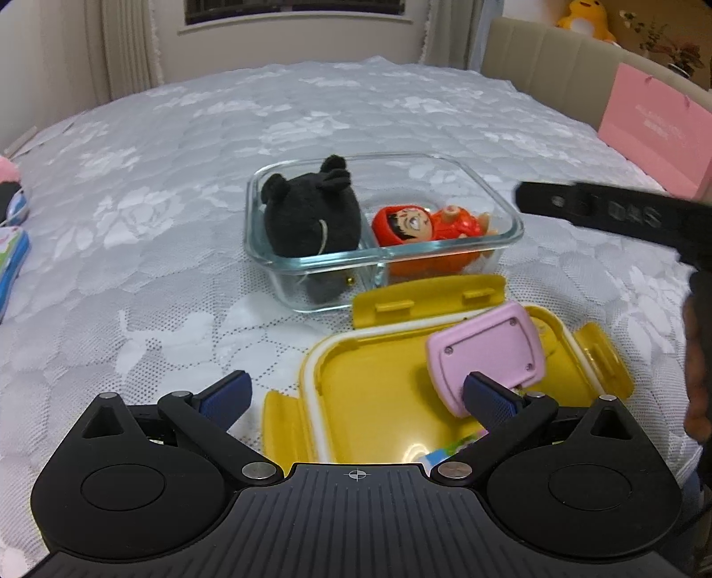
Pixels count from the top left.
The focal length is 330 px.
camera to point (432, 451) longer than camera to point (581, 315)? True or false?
False.
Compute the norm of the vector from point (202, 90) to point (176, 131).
Around 376 mm.
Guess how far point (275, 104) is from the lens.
Around 576 mm.
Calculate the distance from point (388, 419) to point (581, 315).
Around 189 mm.
